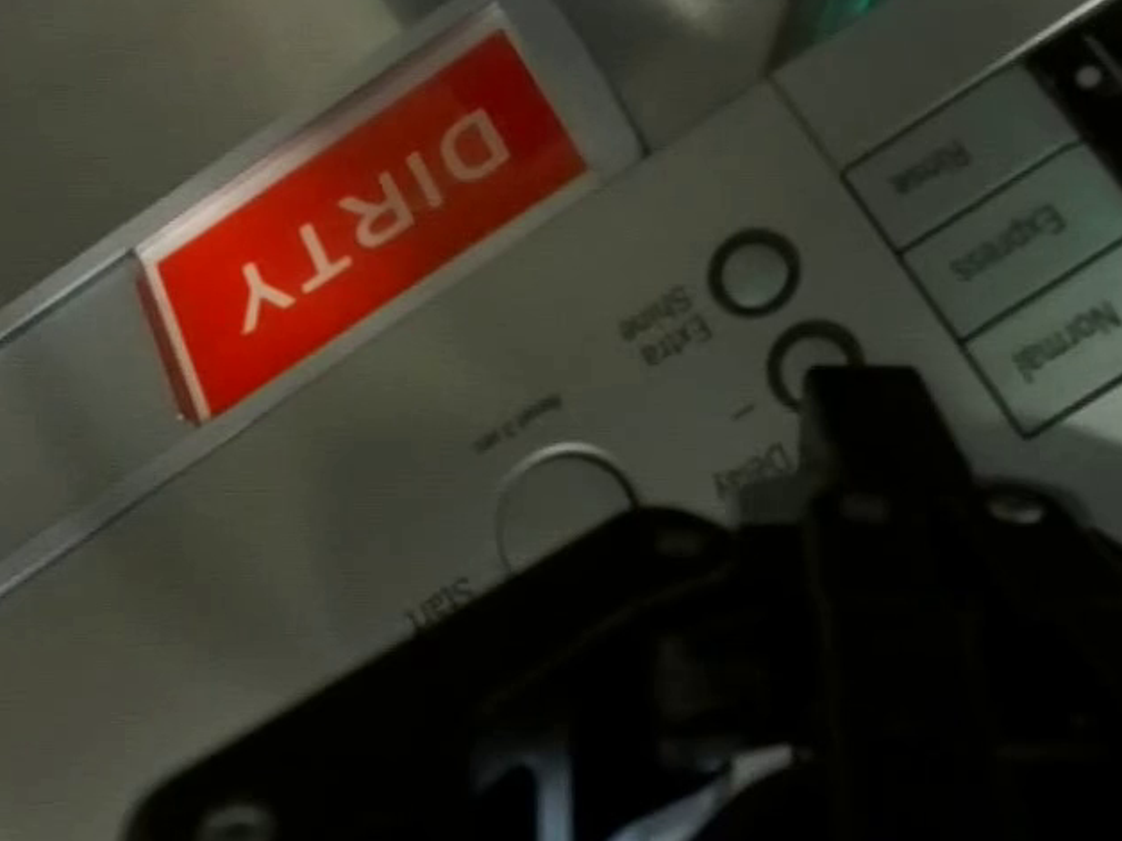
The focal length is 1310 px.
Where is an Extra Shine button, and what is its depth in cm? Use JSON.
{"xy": [756, 274], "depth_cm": 18.5}
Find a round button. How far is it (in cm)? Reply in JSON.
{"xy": [804, 347], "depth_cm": 18.0}
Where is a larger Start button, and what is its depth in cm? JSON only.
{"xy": [556, 500], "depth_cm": 18.5}
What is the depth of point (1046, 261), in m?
0.174
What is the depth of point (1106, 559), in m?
0.121
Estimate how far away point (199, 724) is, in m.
0.194
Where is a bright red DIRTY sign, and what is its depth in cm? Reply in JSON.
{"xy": [370, 225], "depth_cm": 22.0}
